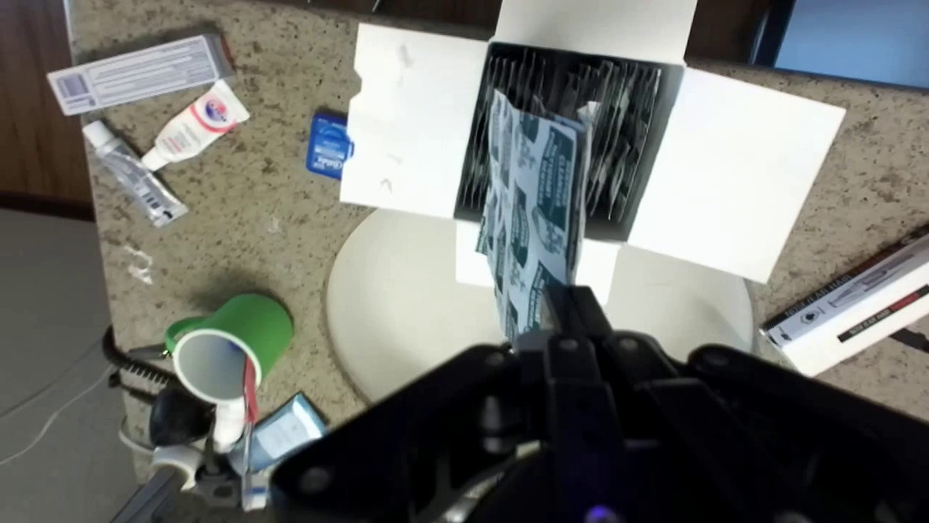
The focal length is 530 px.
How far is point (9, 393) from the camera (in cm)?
72.3
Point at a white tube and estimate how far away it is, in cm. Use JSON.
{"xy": [194, 127], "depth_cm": 44.9}
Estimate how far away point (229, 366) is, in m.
0.493
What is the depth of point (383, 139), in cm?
28.0
